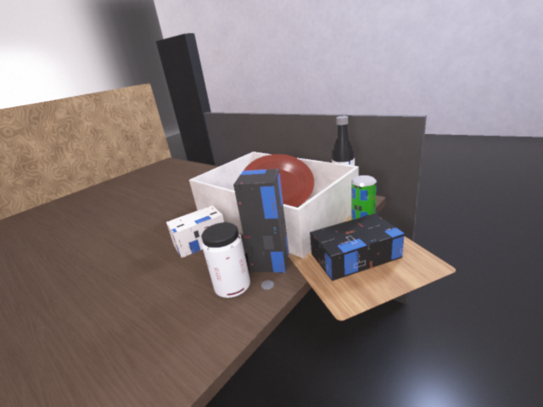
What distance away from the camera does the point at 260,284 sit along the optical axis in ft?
1.936

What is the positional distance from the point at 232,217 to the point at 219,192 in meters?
0.074

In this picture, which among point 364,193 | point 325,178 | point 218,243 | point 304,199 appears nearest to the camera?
point 218,243

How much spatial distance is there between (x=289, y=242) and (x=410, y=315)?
92.2cm

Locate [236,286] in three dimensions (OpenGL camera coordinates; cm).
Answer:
(-6.6, -15.4, -55.3)

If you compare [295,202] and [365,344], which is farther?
[365,344]

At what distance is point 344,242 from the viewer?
576 mm

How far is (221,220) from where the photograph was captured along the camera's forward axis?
72.9 cm

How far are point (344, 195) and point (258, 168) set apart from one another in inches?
9.51

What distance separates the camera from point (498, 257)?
4.994 feet

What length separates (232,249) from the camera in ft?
1.713

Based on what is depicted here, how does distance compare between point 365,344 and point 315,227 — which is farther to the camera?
point 365,344

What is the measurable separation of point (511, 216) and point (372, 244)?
1795mm

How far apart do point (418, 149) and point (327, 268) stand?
669 mm

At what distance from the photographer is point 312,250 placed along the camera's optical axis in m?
0.639

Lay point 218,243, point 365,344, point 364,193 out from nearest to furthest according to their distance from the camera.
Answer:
1. point 218,243
2. point 364,193
3. point 365,344

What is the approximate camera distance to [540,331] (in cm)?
113.3

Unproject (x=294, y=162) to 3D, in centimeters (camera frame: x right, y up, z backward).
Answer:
(6.4, 11.3, -81.4)

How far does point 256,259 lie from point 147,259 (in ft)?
0.970

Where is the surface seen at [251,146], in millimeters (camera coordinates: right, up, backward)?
(-103, 295, -1531)

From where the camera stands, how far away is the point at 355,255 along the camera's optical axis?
22.16 inches

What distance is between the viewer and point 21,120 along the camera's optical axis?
105.7 centimetres
